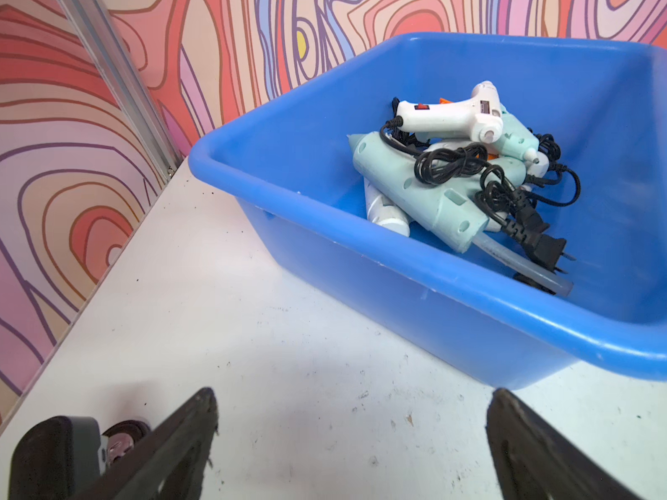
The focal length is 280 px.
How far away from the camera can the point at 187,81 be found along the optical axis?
0.457 m

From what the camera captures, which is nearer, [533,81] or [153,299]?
[153,299]

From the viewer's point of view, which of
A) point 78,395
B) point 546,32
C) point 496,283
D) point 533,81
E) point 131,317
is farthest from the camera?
point 546,32

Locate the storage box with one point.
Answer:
(381, 298)

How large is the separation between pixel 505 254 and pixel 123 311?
0.353 m

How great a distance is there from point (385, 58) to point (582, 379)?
15.52 inches

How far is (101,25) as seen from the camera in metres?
0.401

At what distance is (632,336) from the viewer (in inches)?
3.41

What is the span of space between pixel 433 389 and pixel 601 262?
0.447ft

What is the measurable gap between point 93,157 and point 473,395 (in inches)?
20.09

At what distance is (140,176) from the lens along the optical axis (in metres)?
0.475

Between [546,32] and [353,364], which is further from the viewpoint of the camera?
[546,32]

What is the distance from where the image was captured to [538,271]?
0.204m

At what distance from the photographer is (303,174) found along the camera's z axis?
1.027 ft

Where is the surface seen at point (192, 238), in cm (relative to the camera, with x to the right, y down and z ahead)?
(-16.8, -1.3, 35.1)

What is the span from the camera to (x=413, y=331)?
0.663ft

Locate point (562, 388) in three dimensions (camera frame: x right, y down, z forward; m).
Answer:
(0.162, 0.092, 0.189)

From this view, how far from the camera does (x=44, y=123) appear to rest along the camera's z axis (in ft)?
1.111
